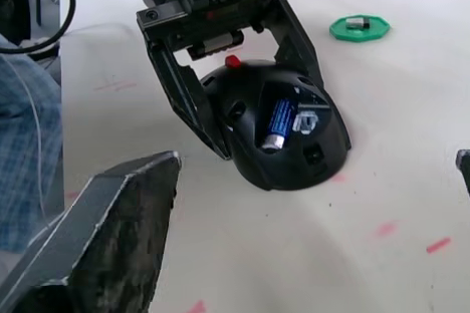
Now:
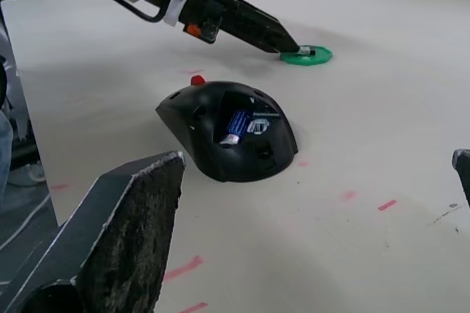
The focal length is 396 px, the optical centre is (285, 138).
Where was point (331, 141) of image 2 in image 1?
[392, 140]
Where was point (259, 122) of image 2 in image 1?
[306, 115]
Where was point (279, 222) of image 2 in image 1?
[325, 248]
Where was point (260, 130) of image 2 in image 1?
[308, 128]
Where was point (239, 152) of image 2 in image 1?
[285, 157]
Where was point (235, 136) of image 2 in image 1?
[279, 138]
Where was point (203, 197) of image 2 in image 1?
[240, 208]
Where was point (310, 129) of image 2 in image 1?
[368, 123]
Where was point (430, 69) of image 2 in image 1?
out of view
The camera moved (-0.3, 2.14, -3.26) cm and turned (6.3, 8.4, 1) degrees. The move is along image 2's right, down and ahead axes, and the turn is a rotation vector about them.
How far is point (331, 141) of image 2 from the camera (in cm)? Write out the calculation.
Match in image 1: (392, 140)
Lens distortion: small
With the camera's turn undone = (392, 140) rotated by (-6.3, -8.4, -1) degrees = (332, 182)
Parallax in y = 182 - 141 = 41 px
Pixels from centre = 182 - 138 = 44 px
Depth = (focal length * move down - pixels from centre * move ahead) / parallax = (396 * 2.14 - 44 * (-3.26)) / 41 = (847.44 - (-143.44)) / 41 = 990.88 / 41 = 24.2 cm
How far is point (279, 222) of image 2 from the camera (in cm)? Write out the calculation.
Match in image 1: (325, 248)
Lens distortion: small
With the camera's turn undone = (325, 248) rotated by (-6.3, -8.4, -1) degrees = (270, 296)
Parallax in y = 296 - 222 = 74 px
Pixels from centre = 296 - 138 = 158 px
Depth = (focal length * move down - pixels from centre * move ahead) / parallax = (396 * 2.14 - 158 * (-3.26)) / 74 = (847.44 - (-515.08)) / 74 = 1362.52 / 74 = 18.4 cm
